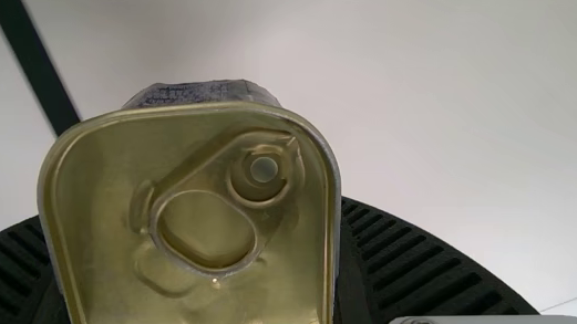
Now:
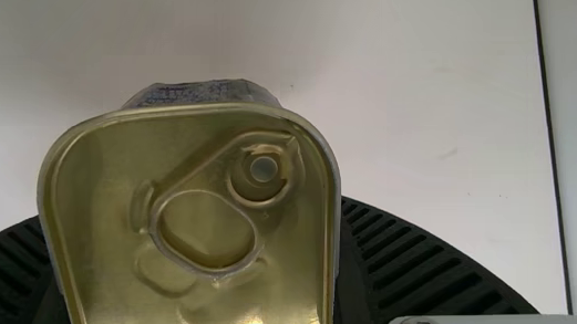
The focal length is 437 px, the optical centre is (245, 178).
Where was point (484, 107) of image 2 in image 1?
out of view
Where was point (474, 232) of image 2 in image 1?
out of view
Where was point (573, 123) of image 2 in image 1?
out of view
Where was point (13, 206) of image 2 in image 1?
hidden
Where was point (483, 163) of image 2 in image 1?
out of view
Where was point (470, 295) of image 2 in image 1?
on the gripper
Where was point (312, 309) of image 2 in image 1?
moved
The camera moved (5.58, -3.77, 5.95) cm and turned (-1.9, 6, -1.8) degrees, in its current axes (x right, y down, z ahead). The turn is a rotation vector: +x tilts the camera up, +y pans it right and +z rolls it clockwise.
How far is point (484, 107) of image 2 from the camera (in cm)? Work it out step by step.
In image 1: out of view, so can't triangulate
Depth ≈ 19.7 cm
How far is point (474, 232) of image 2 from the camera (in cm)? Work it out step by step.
In image 1: out of view, so can't triangulate
Depth ≈ 21.5 cm
